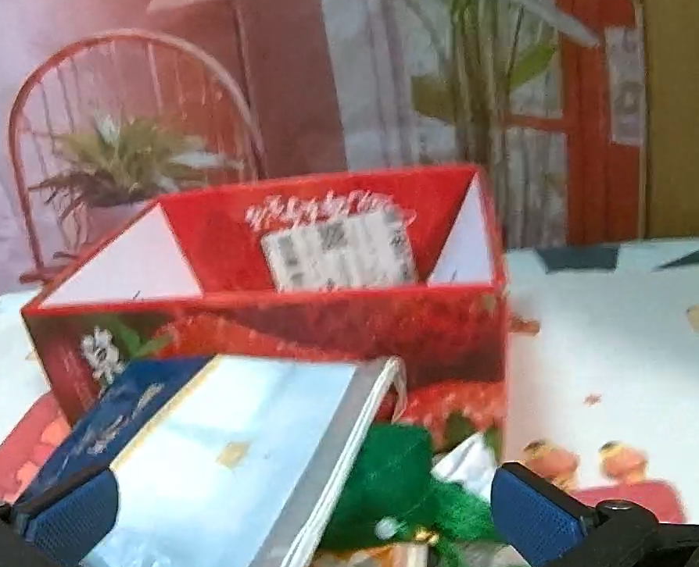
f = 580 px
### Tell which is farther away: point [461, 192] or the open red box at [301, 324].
Point [461, 192]

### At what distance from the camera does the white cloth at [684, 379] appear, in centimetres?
Approx. 39.2 centimetres

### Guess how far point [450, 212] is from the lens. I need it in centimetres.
Approx. 51.1 centimetres

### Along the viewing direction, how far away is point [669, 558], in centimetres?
Approx. 7.5 centimetres

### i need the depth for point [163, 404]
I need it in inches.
Approx. 10.8 inches

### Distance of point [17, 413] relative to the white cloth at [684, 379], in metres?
Approx. 0.570 metres

